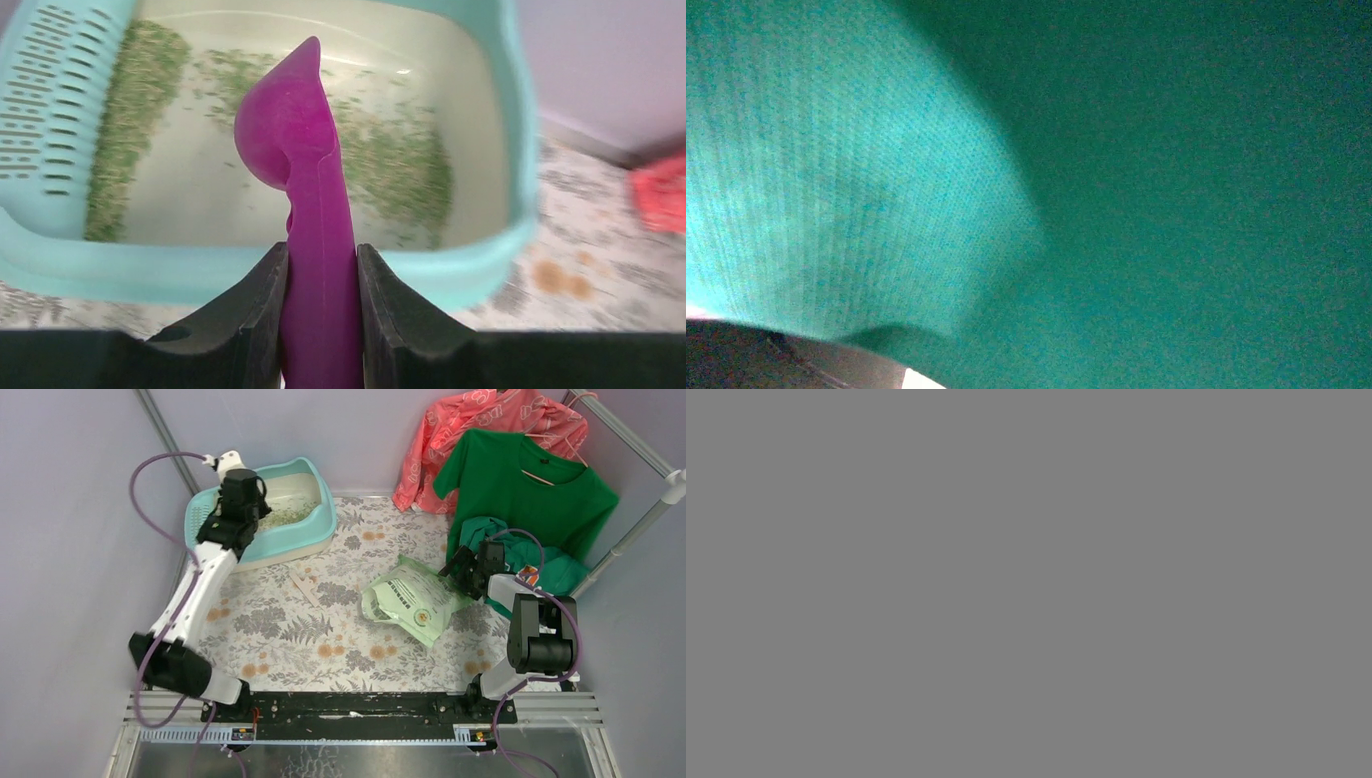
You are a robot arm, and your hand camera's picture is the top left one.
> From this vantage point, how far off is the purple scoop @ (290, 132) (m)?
Around 0.173 metres.
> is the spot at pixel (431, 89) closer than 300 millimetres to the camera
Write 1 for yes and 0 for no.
0
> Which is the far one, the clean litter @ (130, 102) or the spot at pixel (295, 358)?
the clean litter @ (130, 102)
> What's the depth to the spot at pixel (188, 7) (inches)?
Close to 17.3 inches.
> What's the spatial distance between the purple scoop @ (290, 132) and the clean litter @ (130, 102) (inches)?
Straight line: 12.8 inches.
